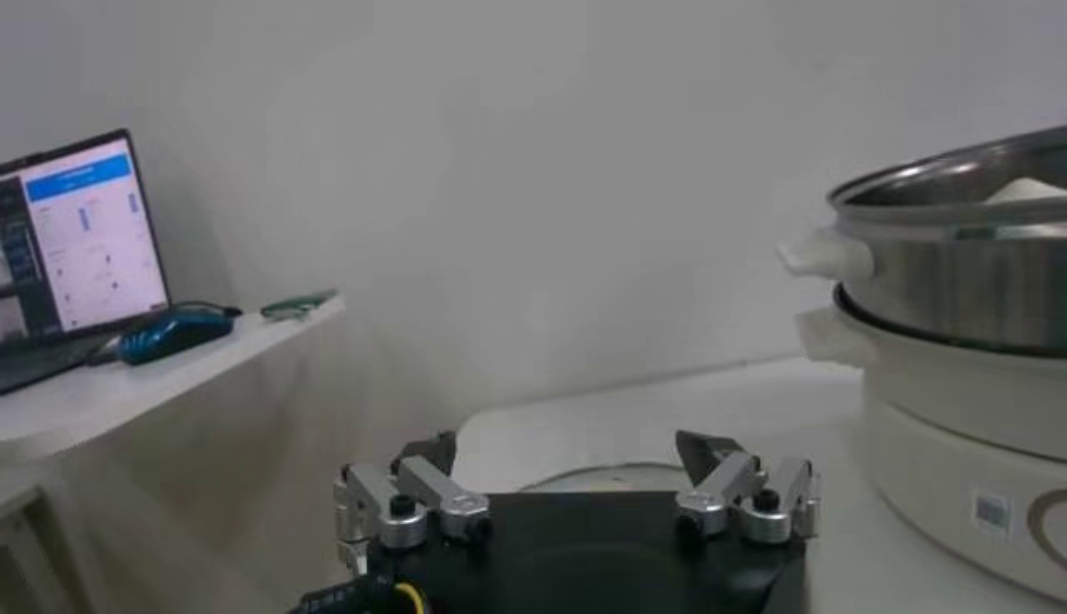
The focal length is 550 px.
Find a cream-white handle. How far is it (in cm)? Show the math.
Pixel: (827, 254)
Endpoints: (777, 253), (872, 253)
Size in the image = 872 - 777 = 95 px
Physical size: about 5.8 cm
Depth = focal length * physical size / size in the image = 550 * 5.8 / 95 = 33.6 cm
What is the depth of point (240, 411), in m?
0.864
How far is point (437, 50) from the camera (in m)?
0.672
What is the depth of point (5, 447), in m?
0.342
